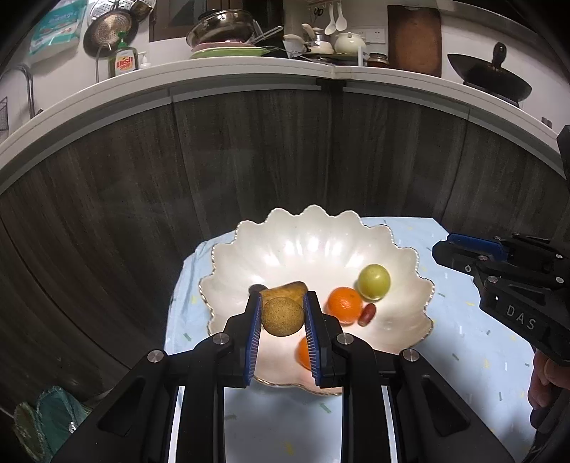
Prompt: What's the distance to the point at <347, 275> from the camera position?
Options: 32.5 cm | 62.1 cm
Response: 32.5 cm

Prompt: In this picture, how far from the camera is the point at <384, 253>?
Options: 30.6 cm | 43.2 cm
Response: 30.6 cm

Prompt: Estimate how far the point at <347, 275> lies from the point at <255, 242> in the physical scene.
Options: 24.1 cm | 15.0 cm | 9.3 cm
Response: 15.0 cm

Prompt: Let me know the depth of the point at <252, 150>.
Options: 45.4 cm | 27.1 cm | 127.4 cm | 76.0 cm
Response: 45.4 cm

